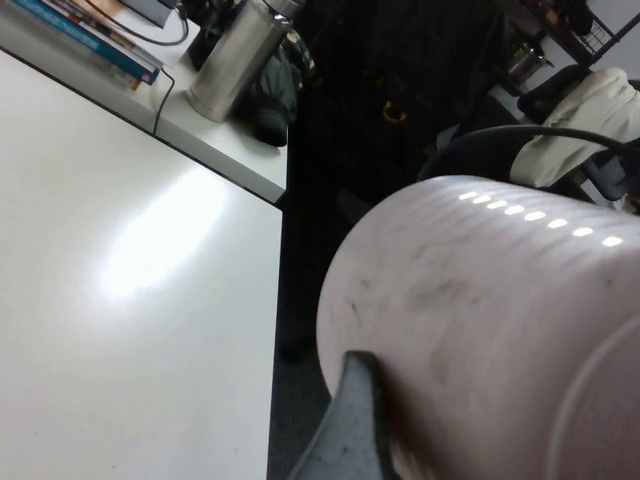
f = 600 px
> Say the depth of the point at (117, 446).
It's roughly 56.4 centimetres from the lens.
> How much farther off is the point at (248, 303) than the point at (376, 454)?
Something like 74.8 centimetres.
> Camera distance of the point at (443, 20)?
That's 170.1 centimetres.
> How far off is the point at (117, 461) from whoever took this picture?
Its depth is about 55.4 centimetres.
> How far off is the point at (253, 185) from whoever took this picture?
Roughly 109.4 centimetres from the viewpoint.
> What's the depth of the point at (283, 68) in this frame?
Roughly 127.9 centimetres from the viewpoint.
